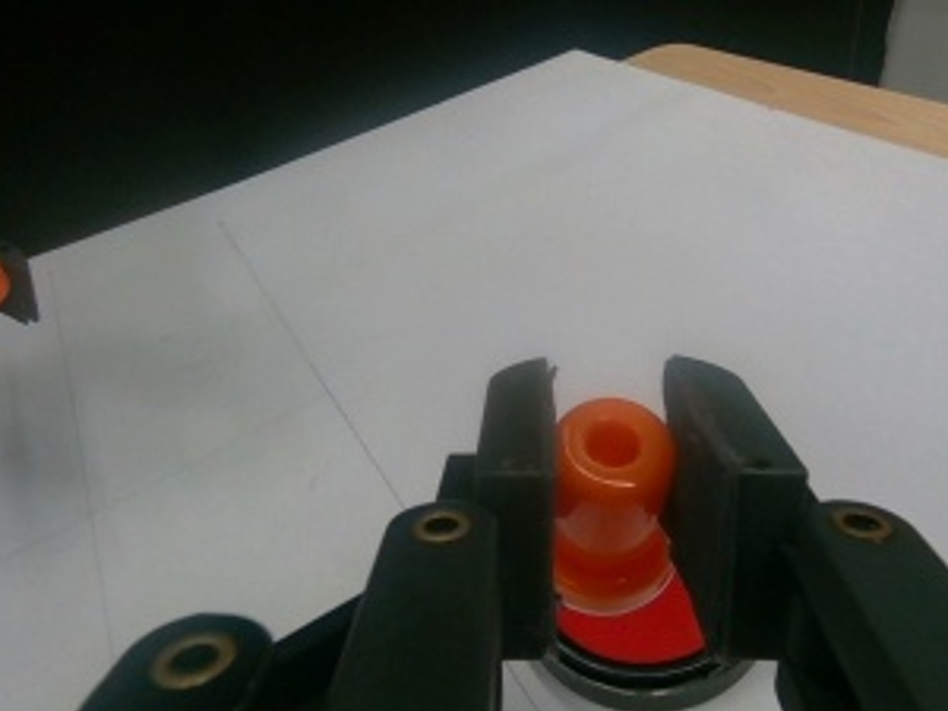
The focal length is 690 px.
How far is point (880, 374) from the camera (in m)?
0.231
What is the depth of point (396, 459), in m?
0.239
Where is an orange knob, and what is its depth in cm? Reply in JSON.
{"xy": [617, 450], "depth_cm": 9.7}
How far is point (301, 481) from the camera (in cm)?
23.7
